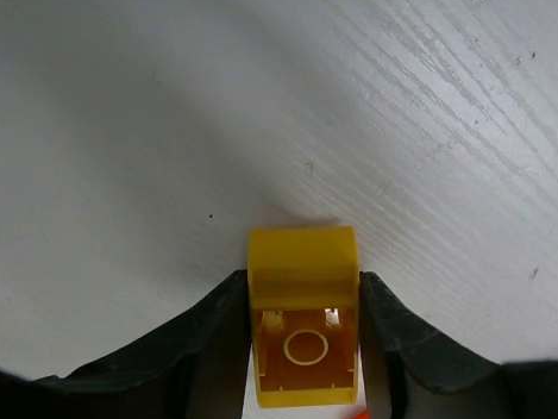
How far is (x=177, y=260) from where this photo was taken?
14.8 cm

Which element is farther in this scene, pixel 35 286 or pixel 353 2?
pixel 35 286

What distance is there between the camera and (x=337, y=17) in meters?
0.126

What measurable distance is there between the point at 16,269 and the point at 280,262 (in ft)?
0.267

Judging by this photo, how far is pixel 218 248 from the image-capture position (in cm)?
14.7

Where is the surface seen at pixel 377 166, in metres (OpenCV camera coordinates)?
(0.030, -0.013, 0.140)

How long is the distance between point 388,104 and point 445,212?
0.040m

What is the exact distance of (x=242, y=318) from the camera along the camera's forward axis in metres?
0.126

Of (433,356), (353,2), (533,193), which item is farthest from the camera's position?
(533,193)

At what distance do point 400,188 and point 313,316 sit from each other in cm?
4.7

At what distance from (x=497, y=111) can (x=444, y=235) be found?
0.137 feet

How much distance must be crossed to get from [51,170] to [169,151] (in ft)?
0.109

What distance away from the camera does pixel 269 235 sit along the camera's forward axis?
0.137 meters

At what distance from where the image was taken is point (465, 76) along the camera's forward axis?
132 millimetres

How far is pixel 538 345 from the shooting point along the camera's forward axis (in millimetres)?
166

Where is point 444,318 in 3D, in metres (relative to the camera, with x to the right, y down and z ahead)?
(0.059, 0.039, 0.160)

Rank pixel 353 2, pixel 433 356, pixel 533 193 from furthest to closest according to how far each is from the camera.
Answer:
pixel 533 193, pixel 353 2, pixel 433 356

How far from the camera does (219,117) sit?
0.439 ft

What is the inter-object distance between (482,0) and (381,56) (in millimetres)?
31

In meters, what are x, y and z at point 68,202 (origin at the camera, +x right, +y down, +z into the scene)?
(-0.061, -0.002, 0.141)

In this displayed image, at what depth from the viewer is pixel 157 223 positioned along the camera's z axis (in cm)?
14.4

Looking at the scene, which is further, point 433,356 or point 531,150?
point 531,150
